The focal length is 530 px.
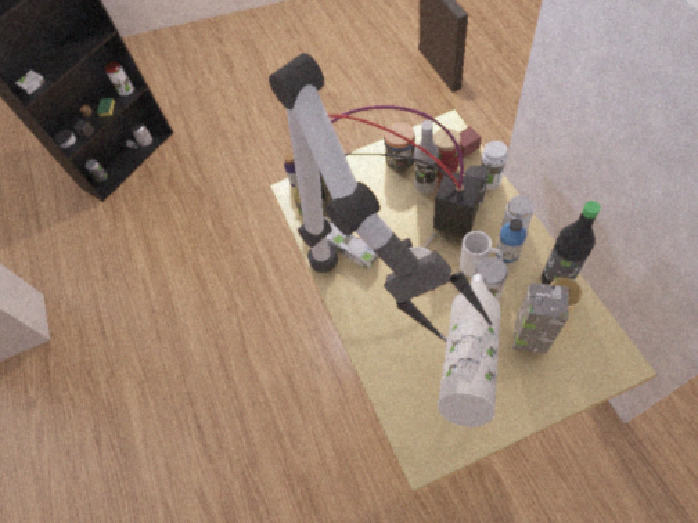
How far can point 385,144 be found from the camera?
58.71 inches

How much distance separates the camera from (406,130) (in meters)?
1.483

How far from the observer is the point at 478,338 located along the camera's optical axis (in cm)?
89.3

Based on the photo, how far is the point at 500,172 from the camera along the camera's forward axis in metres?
1.422

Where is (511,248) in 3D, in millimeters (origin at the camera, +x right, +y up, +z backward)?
(396, 31, -1303)

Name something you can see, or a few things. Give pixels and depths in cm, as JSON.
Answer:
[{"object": "can", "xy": [493, 274], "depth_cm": 122.8}, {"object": "box", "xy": [540, 317], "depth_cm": 108.1}, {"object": "bottle", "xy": [423, 172], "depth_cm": 142.3}, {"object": "mug", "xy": [475, 245], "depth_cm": 134.2}]

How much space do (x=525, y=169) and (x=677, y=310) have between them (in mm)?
700

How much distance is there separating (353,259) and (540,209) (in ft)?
2.787

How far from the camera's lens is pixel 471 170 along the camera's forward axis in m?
1.385

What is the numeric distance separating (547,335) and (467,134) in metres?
0.648

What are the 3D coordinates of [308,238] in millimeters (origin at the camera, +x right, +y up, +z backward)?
(-95, 54, -1267)

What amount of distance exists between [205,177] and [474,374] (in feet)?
7.261

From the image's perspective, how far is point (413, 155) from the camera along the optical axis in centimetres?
151.8

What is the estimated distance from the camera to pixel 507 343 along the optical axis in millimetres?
1255

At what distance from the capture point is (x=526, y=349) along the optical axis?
1.231m
